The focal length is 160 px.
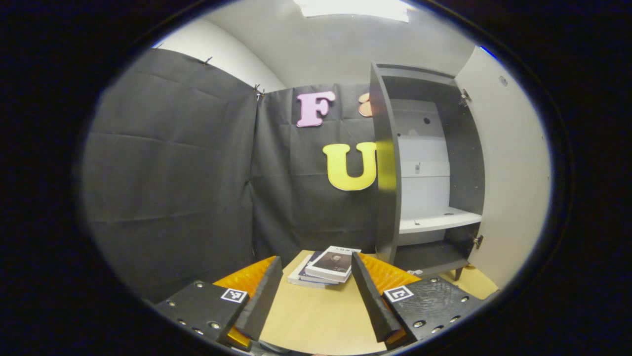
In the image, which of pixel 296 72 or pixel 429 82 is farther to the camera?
pixel 296 72

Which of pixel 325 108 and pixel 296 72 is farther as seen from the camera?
pixel 296 72

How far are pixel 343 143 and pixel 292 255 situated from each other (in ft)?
3.365

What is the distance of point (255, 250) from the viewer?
43.40 inches

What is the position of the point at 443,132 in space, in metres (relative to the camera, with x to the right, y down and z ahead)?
(0.694, -0.288, 0.610)

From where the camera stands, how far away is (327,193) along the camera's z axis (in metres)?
1.035

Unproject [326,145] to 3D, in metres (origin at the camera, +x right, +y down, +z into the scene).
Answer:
(0.076, -0.269, 1.059)

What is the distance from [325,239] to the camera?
103.3 cm

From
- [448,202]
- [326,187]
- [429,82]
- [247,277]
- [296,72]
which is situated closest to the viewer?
[247,277]

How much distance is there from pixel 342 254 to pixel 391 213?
1.279 feet

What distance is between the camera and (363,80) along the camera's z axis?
2.270 metres

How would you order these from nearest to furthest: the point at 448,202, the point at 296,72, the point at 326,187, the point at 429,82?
the point at 429,82
the point at 448,202
the point at 326,187
the point at 296,72

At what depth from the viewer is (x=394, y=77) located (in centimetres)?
41.7

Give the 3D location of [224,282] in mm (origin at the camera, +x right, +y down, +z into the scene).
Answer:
(-68, 89, 80)

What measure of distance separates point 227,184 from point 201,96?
66.9cm

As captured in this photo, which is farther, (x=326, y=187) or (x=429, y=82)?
(x=326, y=187)

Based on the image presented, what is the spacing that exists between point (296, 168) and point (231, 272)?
3.107 ft

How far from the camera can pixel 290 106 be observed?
3.668 ft

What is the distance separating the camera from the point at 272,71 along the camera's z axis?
2094mm

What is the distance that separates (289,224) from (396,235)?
825 mm

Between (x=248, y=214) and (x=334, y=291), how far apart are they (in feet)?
2.634

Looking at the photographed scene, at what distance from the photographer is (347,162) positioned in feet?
3.352

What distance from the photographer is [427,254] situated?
489 millimetres
